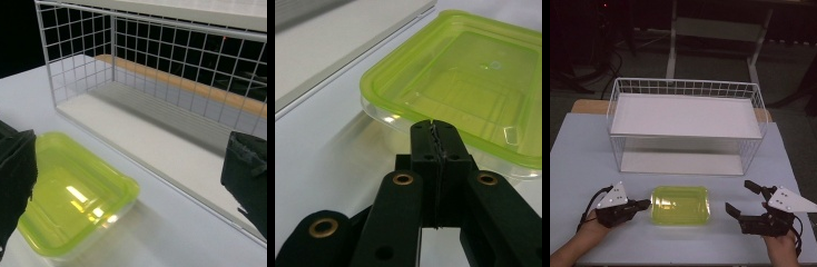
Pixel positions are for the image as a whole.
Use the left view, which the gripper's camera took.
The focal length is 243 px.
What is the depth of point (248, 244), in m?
0.239
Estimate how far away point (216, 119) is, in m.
0.400
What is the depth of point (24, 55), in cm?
103.1
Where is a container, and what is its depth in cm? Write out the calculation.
Pixel: (76, 200)
Edge pixels: (33, 249), (95, 155)
Size in pixels = √((95 - 33)² + (249 - 155)²) = 113 px
Real size ≈ 11.9 cm
Distance from the camera = focal length · real size / size in pixels = 243 · 11.9 / 113 = 25.6 cm
